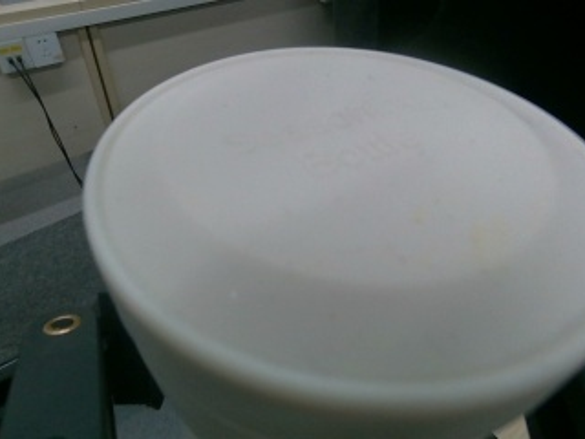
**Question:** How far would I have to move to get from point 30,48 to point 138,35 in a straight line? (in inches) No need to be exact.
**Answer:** 13

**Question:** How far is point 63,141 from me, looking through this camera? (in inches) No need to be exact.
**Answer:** 51

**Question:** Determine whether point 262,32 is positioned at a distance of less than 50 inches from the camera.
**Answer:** No.

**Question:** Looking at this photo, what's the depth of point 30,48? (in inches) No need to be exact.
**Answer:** 42

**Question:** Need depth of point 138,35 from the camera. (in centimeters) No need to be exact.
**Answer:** 128

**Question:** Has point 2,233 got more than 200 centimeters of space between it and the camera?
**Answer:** No.

